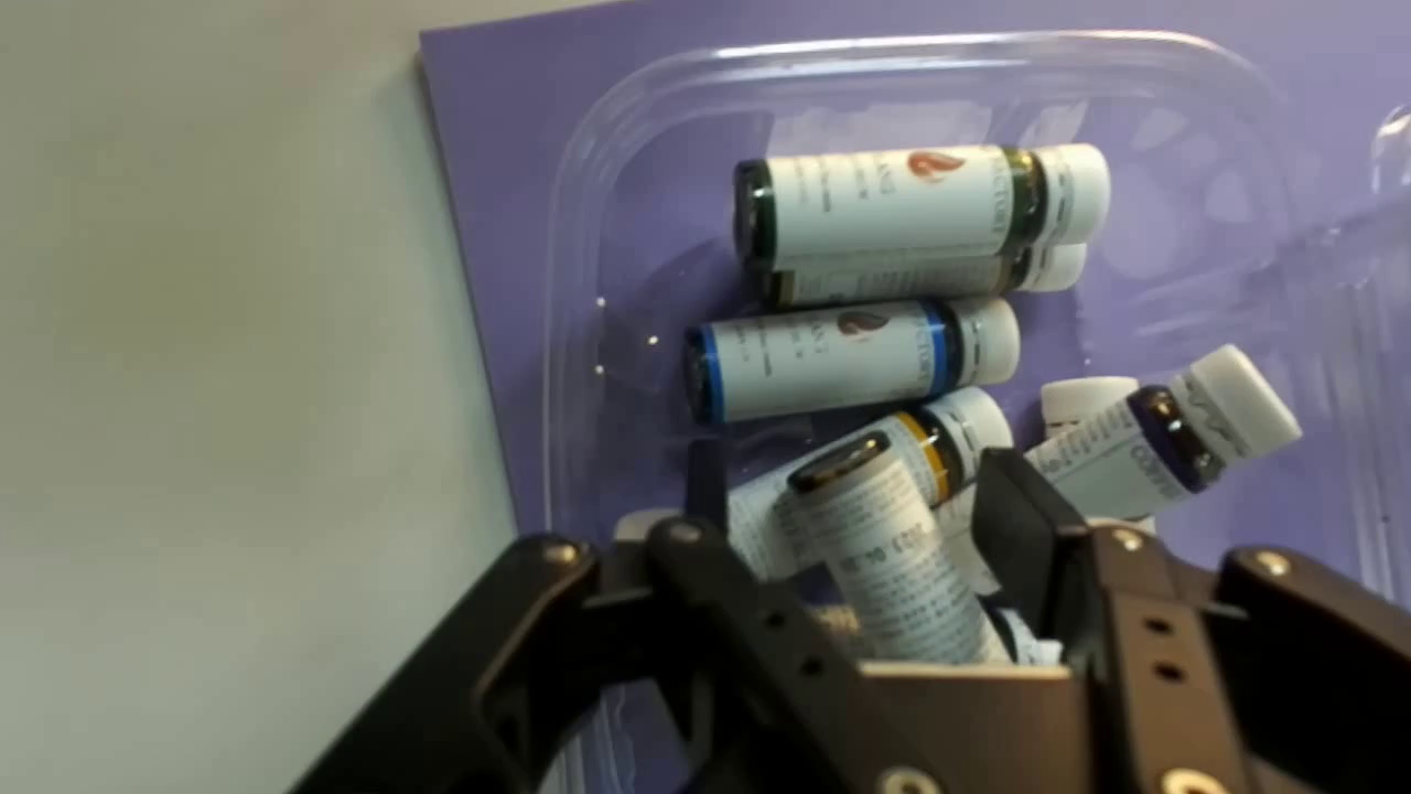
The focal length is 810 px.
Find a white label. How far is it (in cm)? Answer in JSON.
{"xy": [904, 196], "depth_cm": 16.7}
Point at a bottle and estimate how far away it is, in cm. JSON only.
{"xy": [800, 362], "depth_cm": 17.9}
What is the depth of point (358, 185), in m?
0.202
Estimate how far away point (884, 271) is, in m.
0.178
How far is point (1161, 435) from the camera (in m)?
0.159
